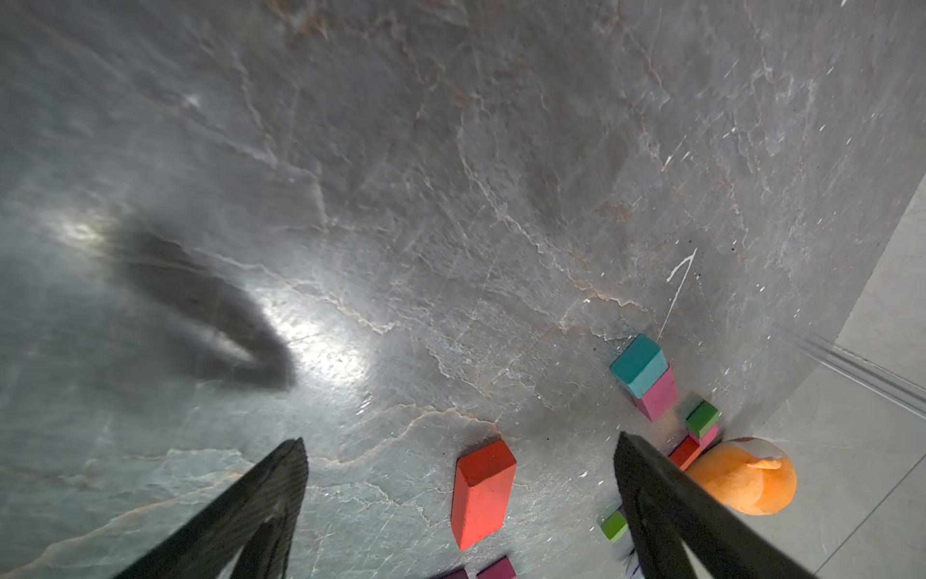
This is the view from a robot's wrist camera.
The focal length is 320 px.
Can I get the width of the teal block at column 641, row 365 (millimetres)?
About 31 millimetres across.
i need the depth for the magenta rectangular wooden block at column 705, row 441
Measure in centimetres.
Around 38.3 centimetres.
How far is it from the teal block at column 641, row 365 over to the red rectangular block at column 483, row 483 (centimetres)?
My estimate is 11.4 centimetres.
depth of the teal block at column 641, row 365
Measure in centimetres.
Depth: 19.6 centimetres.
